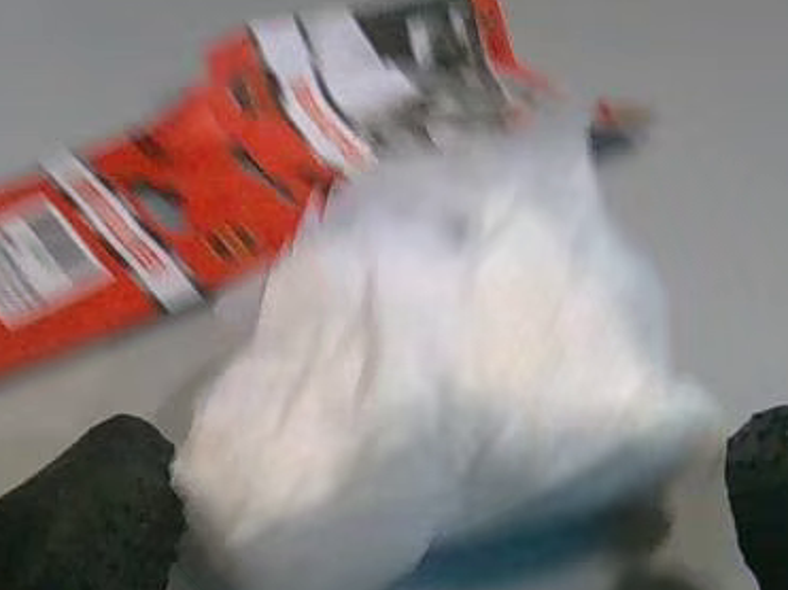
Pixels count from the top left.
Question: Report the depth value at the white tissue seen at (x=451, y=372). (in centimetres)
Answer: About 9.1 cm from the camera.

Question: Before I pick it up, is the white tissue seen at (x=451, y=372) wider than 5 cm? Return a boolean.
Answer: true

